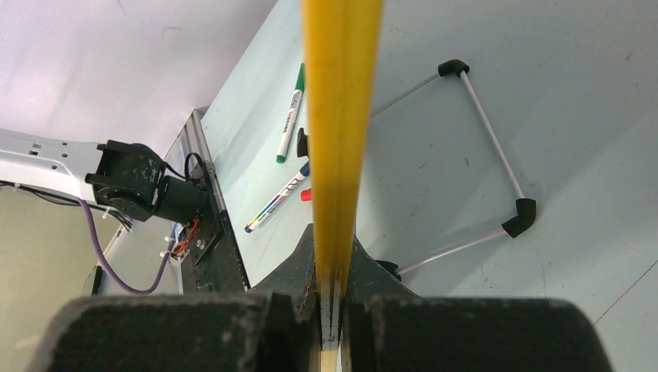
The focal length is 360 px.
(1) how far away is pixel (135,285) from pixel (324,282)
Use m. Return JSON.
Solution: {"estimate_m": 0.68}
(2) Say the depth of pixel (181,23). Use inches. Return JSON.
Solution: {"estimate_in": 26}
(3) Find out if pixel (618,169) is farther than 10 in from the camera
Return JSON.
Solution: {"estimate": false}
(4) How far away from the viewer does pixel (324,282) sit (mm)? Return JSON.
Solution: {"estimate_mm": 84}
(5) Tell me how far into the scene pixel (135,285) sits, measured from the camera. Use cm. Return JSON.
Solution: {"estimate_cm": 65}
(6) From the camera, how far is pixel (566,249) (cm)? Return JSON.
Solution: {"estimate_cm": 19}
